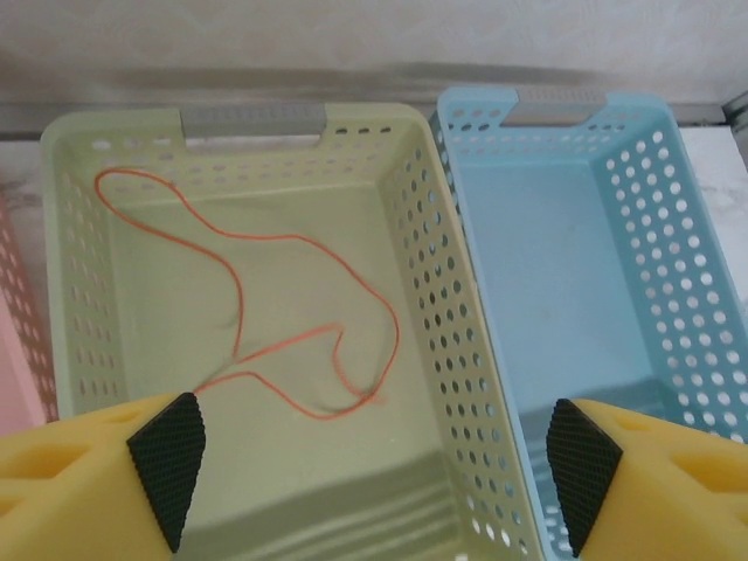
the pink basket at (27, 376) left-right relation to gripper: left
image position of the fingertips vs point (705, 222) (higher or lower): lower
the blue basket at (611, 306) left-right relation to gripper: right
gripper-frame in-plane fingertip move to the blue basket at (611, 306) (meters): right: 0.201 / down: 0.139
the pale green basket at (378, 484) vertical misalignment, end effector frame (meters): down: 0.191
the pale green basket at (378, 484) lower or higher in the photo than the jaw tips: lower
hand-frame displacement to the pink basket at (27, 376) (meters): left: 0.149 / down: 0.057 / forward: 0.075
